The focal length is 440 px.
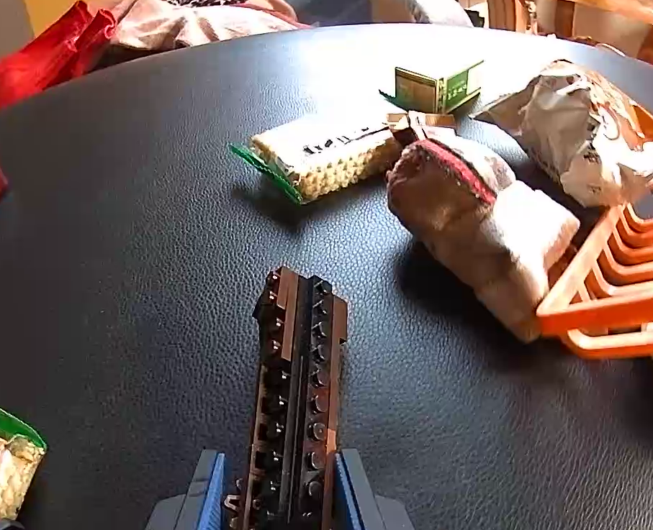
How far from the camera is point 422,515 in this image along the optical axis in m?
0.114

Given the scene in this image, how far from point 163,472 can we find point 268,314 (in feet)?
0.210

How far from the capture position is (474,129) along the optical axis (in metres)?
0.260

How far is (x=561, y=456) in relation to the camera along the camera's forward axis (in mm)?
123

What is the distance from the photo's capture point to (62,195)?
249 millimetres

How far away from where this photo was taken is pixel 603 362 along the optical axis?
0.477ft

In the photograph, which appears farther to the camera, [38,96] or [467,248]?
[38,96]

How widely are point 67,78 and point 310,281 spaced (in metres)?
0.648

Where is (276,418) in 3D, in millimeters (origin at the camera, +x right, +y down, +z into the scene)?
(-13, 40, 110)

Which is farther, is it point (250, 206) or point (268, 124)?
point (268, 124)

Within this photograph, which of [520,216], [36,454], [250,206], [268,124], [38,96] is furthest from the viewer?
[38,96]

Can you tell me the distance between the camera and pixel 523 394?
13.9 centimetres

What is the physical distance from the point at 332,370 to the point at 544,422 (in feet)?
0.255

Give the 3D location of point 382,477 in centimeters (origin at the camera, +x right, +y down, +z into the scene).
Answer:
(1.8, 6.4, 12.3)

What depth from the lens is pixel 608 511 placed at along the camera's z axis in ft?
0.351

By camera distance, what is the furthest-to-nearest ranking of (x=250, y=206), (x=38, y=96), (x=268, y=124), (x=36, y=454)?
(x=38, y=96) > (x=268, y=124) > (x=250, y=206) > (x=36, y=454)

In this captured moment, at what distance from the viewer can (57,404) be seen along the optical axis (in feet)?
0.478

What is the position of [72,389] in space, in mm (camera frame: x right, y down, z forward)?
(-101, 47, 150)

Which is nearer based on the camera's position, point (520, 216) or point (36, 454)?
point (36, 454)

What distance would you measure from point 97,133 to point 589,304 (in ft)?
1.102

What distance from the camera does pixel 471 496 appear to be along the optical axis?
0.117m

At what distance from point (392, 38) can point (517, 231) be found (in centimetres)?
31.4

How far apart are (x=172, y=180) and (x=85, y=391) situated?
134mm
